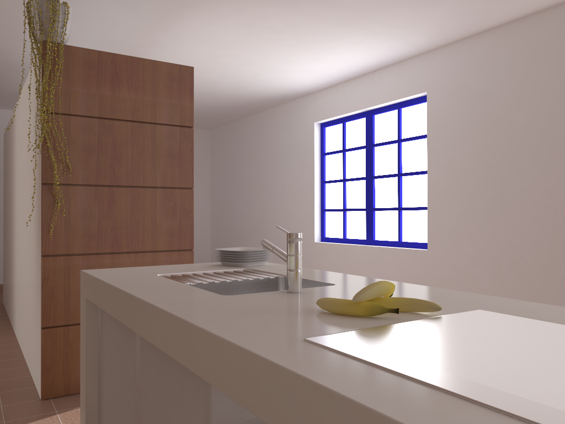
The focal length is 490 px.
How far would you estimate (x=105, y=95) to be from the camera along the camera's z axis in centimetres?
291

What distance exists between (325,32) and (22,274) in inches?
119

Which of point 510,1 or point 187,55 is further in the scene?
point 187,55

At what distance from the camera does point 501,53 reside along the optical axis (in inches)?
150

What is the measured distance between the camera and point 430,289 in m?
1.46

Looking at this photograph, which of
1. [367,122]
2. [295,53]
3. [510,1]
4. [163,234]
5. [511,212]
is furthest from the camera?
[367,122]

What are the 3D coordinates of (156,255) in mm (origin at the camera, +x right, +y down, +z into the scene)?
(-789, 275, 3064)

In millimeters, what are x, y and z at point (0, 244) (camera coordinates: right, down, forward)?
(-3864, 442, 6699)

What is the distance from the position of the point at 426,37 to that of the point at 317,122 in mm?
1990

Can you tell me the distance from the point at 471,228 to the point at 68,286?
3052 millimetres

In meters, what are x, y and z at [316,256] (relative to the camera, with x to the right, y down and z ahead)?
(0.40, 0.54, 5.82)

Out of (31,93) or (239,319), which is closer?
(239,319)

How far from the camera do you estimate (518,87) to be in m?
3.69

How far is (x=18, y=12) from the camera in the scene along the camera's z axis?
3.55 meters

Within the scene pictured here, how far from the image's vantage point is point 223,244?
26.1 feet

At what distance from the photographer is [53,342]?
274 cm

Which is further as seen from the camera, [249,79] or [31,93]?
[249,79]

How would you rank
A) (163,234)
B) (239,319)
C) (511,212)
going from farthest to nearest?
(511,212) > (163,234) > (239,319)

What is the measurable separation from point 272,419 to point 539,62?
12.0 feet

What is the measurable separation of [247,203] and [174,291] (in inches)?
231

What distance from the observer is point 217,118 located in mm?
7377

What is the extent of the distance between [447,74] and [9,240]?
4.46 m

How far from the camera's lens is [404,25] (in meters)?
3.80
